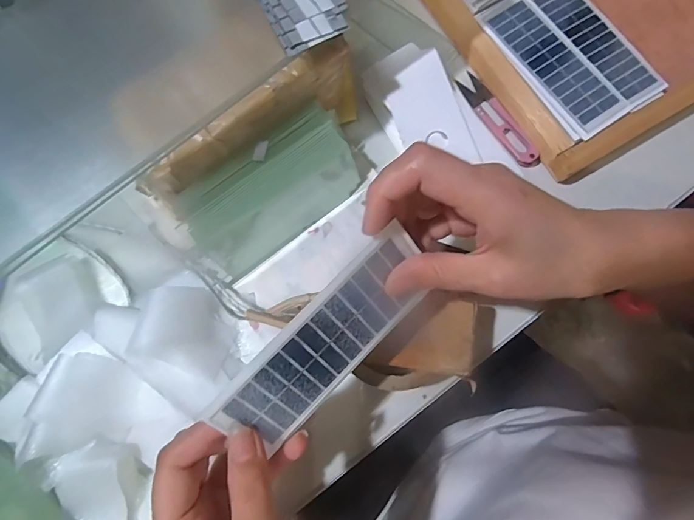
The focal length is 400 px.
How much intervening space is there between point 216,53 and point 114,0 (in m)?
0.078

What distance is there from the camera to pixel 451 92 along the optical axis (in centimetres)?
32.5

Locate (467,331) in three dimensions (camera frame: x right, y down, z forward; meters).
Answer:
(0.082, 0.049, 0.273)

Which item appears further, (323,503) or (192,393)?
(323,503)

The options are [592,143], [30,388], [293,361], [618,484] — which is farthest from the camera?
[592,143]

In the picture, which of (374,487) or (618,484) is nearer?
(618,484)

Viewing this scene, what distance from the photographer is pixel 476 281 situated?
209 millimetres

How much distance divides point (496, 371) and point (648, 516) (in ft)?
0.921

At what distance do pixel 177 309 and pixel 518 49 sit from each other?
14.19 inches

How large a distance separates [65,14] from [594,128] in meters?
0.402

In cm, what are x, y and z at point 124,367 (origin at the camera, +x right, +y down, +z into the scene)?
(-16.3, 7.9, 29.3)

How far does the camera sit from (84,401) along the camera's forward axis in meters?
0.282

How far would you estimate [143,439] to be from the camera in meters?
0.291

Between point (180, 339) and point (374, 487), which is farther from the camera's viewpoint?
point (374, 487)

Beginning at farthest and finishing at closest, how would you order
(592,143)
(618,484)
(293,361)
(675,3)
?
(675,3) > (592,143) > (618,484) > (293,361)

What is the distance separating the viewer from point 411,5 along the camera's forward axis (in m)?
0.395

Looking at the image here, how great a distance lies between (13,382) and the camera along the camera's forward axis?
30.3cm

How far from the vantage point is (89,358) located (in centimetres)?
28.7

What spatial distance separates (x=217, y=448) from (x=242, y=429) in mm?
25

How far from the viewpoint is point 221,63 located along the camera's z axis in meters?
0.279

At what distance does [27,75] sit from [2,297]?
169 millimetres

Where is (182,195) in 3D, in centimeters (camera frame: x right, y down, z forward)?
(-12.4, -4.8, 30.2)

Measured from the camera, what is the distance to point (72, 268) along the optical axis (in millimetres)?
319
